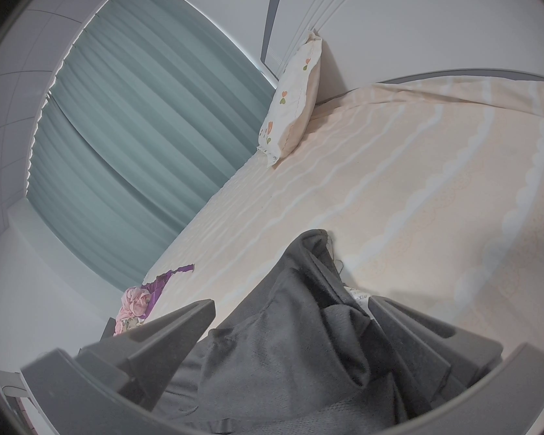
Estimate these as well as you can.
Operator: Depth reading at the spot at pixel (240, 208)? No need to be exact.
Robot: approximately 47 cm
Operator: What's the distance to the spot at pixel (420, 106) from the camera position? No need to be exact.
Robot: approximately 18 cm
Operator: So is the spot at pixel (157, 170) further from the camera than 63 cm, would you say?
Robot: yes
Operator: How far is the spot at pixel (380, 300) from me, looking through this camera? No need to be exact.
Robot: approximately 8 cm
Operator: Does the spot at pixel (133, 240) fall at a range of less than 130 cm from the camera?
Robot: no
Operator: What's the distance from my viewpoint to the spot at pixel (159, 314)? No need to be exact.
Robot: approximately 43 cm
